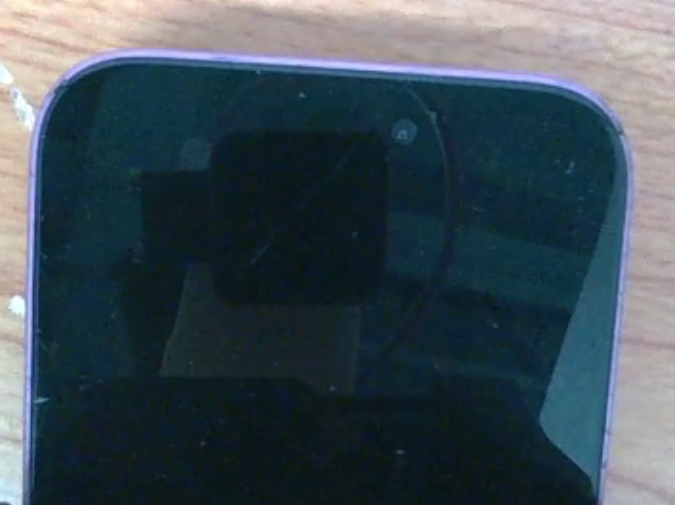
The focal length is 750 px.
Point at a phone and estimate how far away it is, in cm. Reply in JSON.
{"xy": [325, 296], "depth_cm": 8.9}
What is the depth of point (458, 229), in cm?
8.9
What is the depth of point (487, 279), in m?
0.09
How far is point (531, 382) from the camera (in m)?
0.09
